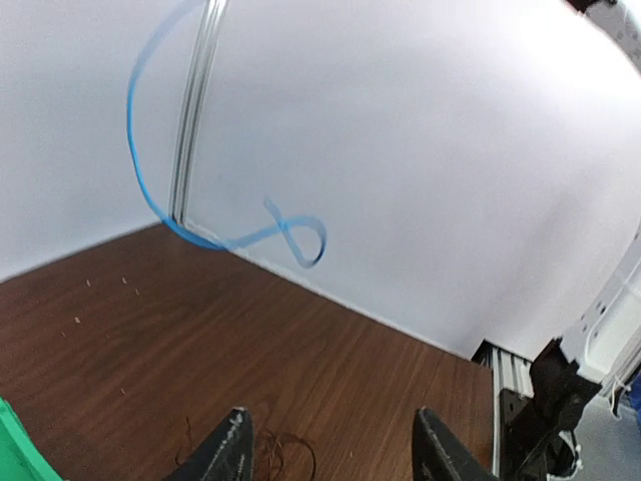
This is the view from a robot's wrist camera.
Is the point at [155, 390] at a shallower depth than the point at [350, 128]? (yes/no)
yes
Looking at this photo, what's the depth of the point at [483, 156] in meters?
0.48
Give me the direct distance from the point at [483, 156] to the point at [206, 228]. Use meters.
0.58
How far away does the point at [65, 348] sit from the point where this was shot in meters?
0.31
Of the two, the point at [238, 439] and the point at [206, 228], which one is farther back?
point at [206, 228]
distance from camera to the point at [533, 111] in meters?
0.42
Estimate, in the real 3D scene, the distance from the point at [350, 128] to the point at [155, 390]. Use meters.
0.48
